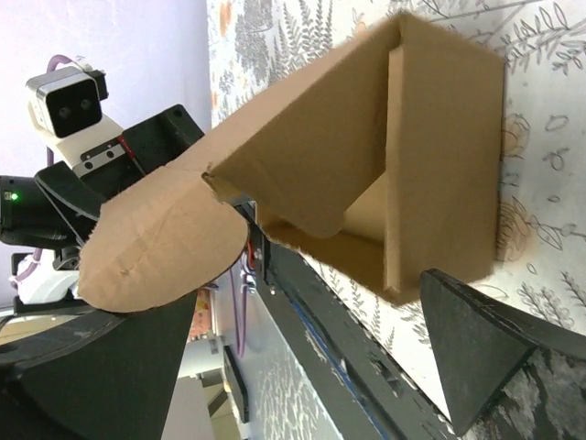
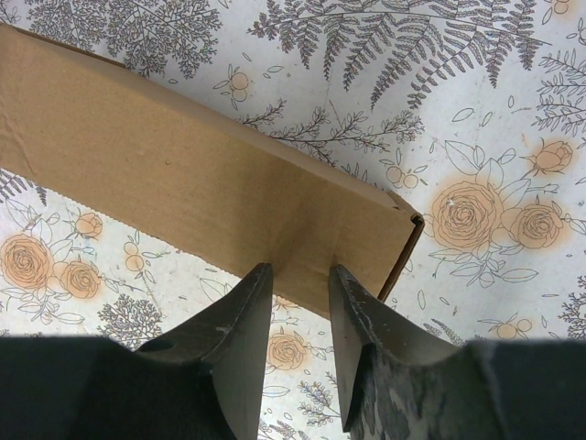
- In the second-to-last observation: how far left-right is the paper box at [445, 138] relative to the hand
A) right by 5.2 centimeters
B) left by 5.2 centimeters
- A
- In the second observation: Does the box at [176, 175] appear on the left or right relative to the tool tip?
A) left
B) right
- A
